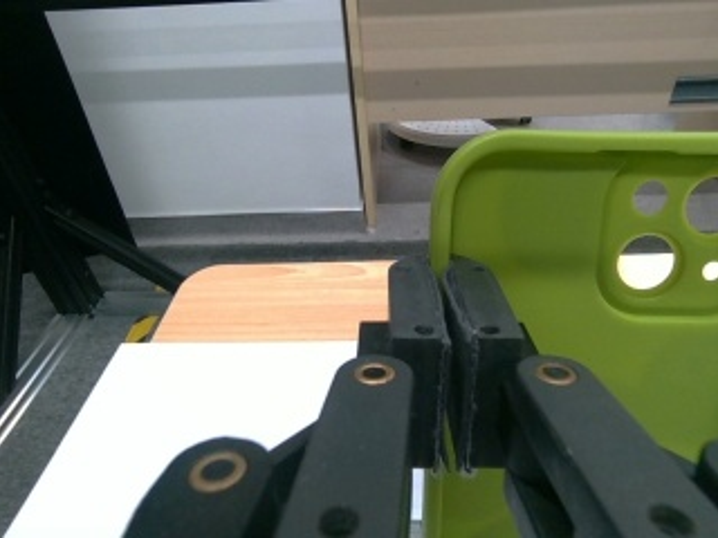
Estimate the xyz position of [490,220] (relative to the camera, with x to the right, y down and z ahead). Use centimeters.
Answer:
(3.4, -1.2, 12.3)

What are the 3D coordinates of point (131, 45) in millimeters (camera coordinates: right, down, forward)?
(-546, -537, 1191)

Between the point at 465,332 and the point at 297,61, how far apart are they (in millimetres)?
1231

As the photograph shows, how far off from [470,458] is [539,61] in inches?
51.30

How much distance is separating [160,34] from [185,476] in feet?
4.371

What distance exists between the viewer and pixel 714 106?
3.975 feet

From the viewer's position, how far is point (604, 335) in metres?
0.134

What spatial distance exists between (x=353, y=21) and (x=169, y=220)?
31.43 inches

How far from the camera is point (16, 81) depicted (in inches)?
40.67

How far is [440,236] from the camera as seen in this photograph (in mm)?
116

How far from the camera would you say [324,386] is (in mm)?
250

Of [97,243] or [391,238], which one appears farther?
[391,238]

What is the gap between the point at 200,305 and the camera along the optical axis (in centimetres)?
33.5

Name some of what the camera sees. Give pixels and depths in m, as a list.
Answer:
- phone case (629, 337): 0.134 m

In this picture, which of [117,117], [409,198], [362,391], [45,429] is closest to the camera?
[362,391]

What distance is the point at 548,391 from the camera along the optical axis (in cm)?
6.6

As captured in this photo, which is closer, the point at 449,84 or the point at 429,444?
the point at 429,444

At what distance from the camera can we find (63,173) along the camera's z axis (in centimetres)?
117.3
